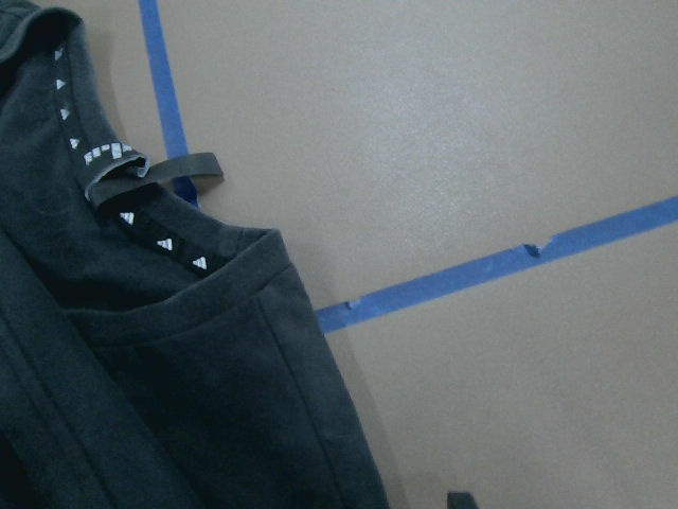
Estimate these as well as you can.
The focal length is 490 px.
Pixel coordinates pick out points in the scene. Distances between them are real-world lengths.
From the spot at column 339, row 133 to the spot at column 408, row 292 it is 8.2 cm.
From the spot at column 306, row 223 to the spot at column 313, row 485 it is 10.0 cm.
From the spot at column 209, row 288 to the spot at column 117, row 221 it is 5.3 cm.
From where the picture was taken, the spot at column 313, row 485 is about 15.5 cm away.
